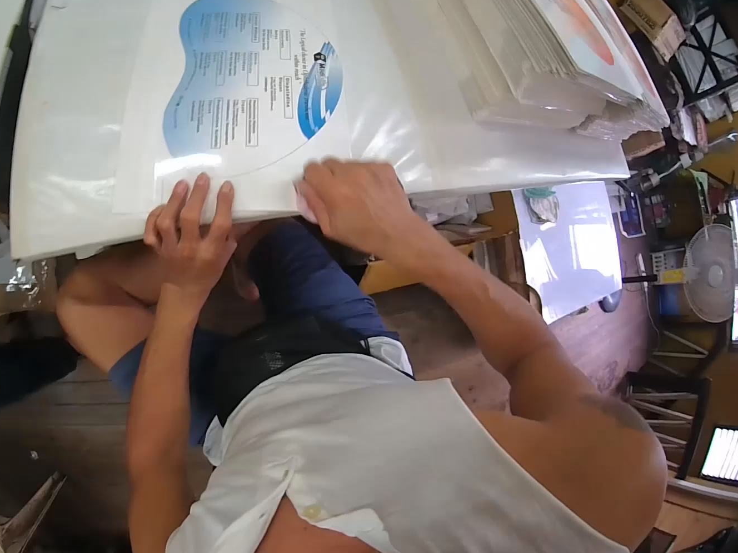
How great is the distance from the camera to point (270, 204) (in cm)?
35.4

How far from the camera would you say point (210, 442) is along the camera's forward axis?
0.468 meters

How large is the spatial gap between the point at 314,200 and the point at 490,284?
0.210 m

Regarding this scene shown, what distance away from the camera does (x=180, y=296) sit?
367 millimetres

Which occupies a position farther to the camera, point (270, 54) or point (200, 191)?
point (270, 54)

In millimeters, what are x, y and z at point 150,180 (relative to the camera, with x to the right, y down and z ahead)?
(-231, -104, 301)

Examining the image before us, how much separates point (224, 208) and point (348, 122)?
0.189m

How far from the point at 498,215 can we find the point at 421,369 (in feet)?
2.069

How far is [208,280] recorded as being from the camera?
37.3 cm

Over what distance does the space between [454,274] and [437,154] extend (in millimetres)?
189

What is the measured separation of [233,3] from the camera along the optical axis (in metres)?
0.340

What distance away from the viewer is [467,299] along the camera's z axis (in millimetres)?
361

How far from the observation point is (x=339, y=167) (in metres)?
0.337

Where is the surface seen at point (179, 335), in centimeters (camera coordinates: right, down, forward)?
(-22.6, 7.6, 36.4)

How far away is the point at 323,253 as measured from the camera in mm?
598

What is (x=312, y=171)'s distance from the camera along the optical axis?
13.22 inches

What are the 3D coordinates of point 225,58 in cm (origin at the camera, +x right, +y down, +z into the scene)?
(-16.7, -27.5, 33.7)

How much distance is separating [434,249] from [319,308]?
24.9 centimetres

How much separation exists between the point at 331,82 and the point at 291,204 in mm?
178
